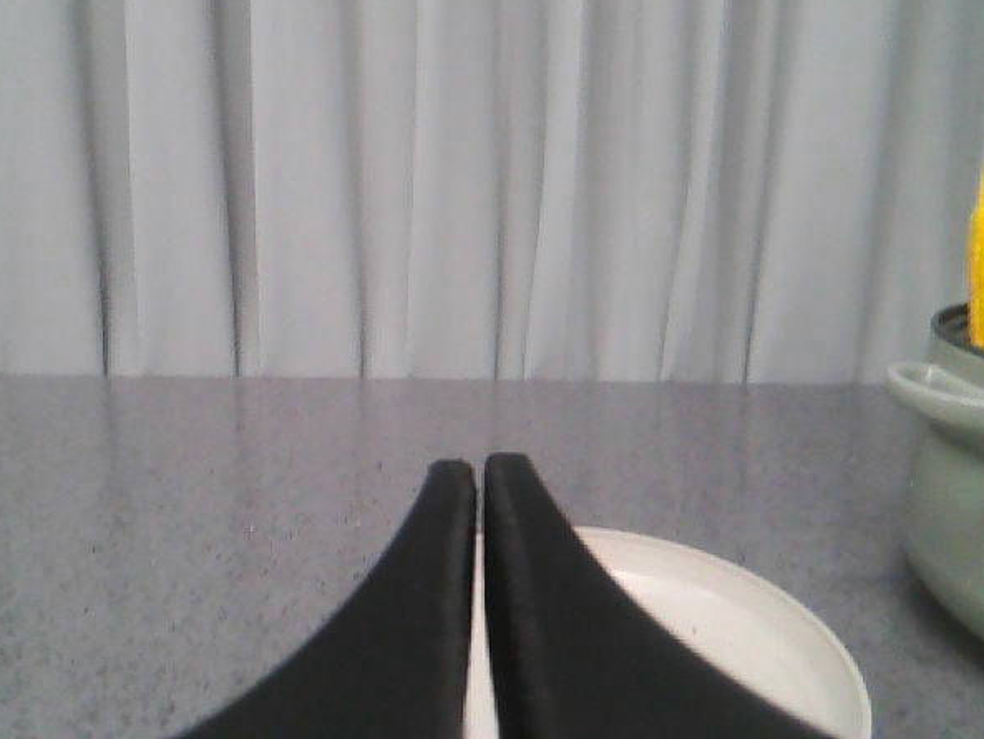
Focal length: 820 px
If this image were displayed normally, would the pale green electric pot located at <968, 477> show up on the left or right half?
Answer: Right.
To drag the pale green electric pot located at <968, 477> toward the middle of the image, which side of it do you hold, right or left?
Answer: Left.
